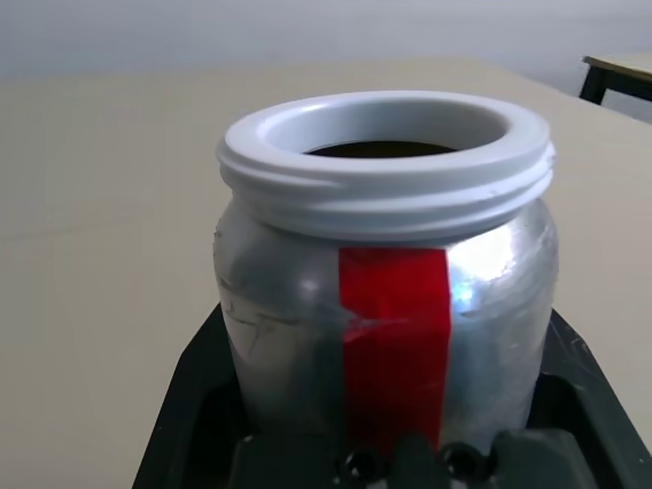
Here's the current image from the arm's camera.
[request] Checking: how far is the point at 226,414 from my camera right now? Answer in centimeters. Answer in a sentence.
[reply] The camera is separated from the point at 226,414 by 8.2 centimeters.
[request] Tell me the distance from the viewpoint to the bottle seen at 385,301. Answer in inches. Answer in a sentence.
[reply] Seen from the camera, the bottle seen at 385,301 lies at a depth of 2.5 inches.
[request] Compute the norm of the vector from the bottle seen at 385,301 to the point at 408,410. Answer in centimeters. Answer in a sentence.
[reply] The Euclidean distance from the bottle seen at 385,301 to the point at 408,410 measures 1.9 centimeters.
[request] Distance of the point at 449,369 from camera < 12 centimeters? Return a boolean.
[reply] true
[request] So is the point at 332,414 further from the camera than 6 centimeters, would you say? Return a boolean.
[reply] true
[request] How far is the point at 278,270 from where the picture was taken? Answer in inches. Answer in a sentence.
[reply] Along the camera's viewing axis, the point at 278,270 is 2.7 inches out.
